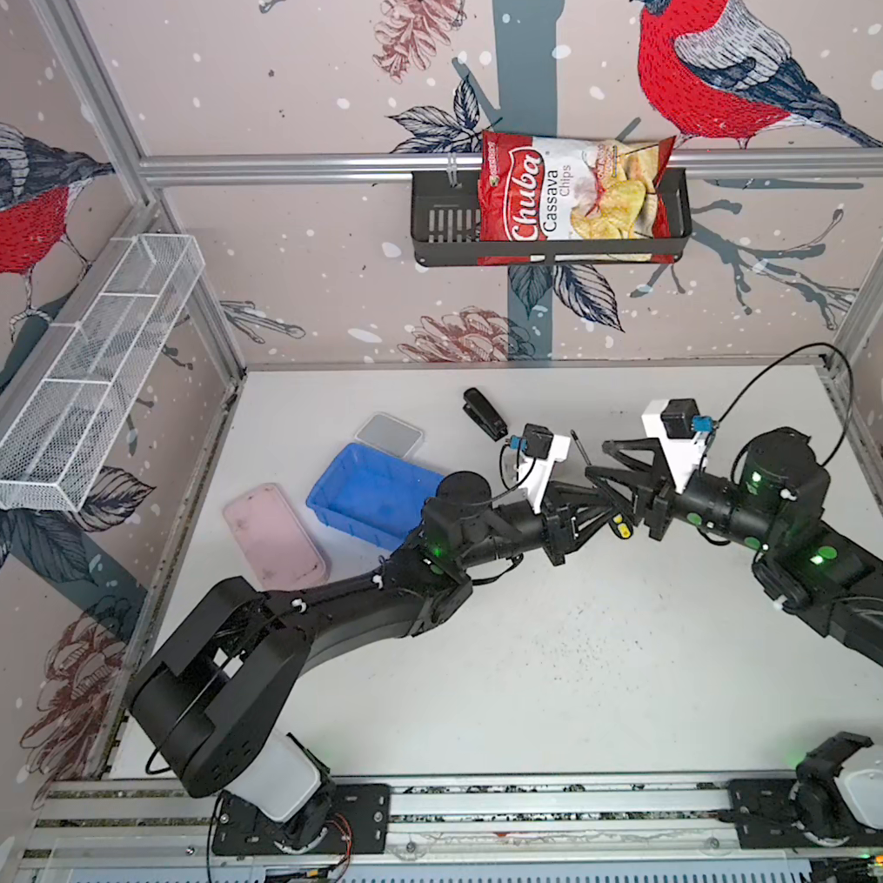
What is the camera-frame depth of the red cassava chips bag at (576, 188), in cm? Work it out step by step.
Opposite edges: (575, 239), (578, 137)
Physical size ~ 13.4 cm
Size in the image = sqrt((578 - 575)**2 + (239 - 137)**2) = 102 px
Focal length ~ 630 px
Depth = focal length * physical size / size in the image = 630 * 13.4 / 102 = 82.8 cm
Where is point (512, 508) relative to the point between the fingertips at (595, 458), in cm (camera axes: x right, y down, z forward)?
-9.3, 5.5, -0.3
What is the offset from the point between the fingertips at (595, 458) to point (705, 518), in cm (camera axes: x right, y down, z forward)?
9.9, 5.5, -7.7
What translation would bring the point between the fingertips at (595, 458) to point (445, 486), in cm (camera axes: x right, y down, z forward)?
-16.2, 2.4, -6.7
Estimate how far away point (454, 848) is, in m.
0.733
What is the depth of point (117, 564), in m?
0.919
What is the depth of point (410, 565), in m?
0.657
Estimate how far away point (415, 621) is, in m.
0.618
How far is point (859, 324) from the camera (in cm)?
118.6
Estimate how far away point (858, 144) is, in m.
0.947
